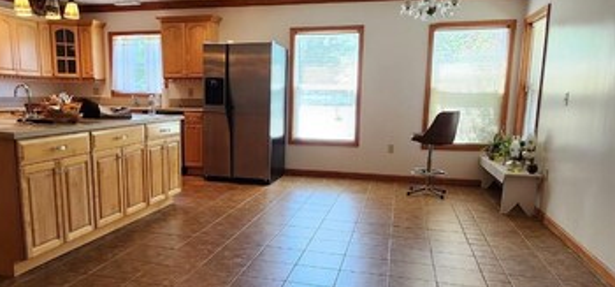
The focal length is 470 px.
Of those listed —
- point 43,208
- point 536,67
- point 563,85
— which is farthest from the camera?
point 536,67

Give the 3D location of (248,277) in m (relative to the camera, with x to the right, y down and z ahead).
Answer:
(-0.38, 0.85, 2.93)

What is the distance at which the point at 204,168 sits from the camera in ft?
20.7

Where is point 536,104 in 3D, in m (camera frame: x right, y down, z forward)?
(2.31, -0.37, 5.23)

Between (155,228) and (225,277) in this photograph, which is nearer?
(225,277)

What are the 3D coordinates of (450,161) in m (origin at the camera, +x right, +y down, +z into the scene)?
(1.82, 0.25, 6.42)

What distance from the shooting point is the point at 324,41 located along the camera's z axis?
6.66 metres

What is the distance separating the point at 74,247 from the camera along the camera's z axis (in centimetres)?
328

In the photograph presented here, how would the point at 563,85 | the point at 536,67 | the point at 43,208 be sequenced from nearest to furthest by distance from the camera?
the point at 43,208 → the point at 563,85 → the point at 536,67

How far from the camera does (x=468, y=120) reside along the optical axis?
642 cm

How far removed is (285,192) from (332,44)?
2.25m

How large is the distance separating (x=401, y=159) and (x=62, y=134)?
4565 millimetres

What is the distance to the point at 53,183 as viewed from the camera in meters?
2.95

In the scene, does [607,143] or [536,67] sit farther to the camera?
[536,67]

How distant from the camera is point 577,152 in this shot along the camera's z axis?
3944 mm

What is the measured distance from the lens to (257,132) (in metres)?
6.06

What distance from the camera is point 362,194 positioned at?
18.5 ft

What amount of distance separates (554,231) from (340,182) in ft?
9.05

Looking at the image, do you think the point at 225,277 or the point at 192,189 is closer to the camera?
the point at 225,277

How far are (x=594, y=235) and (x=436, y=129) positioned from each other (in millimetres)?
2333

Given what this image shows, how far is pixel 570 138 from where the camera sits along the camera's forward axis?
4.14 metres

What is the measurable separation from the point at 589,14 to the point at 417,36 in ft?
8.38

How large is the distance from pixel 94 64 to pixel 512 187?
579 cm
